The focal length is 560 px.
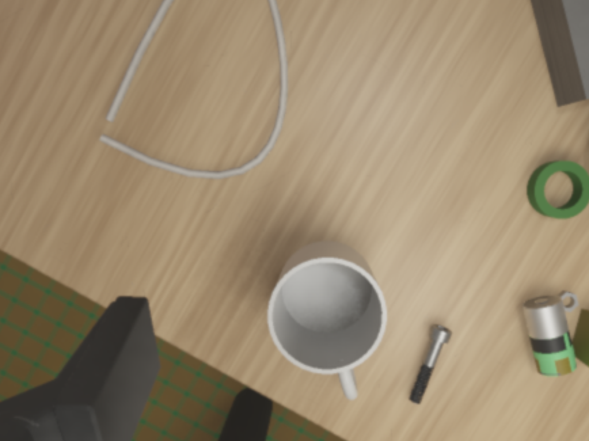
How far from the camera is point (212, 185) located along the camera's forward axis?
48.2cm

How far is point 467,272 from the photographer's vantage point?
47.7 centimetres

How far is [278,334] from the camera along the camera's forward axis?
40.5 cm

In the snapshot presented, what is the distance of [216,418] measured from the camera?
4.169 ft

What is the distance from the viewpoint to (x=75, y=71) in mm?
480

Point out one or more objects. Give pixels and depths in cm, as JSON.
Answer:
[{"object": "battery", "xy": [550, 335], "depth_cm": 44.5}, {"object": "bolt", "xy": [429, 361], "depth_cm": 47.0}, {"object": "mug", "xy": [327, 311], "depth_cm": 48.2}, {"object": "nut", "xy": [572, 303], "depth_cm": 47.0}, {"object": "block", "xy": [588, 23], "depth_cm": 40.2}]

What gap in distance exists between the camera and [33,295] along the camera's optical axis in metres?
1.267

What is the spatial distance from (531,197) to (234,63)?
10.68 inches

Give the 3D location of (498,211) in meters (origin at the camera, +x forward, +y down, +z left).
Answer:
(0.470, -0.008, -0.176)

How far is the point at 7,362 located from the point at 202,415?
0.440 metres

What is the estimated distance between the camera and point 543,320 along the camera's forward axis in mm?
445

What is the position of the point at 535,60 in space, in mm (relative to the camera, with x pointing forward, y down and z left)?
(458, -134, -201)

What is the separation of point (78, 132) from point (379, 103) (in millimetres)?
250

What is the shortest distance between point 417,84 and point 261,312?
9.24 inches

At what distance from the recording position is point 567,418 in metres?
0.483
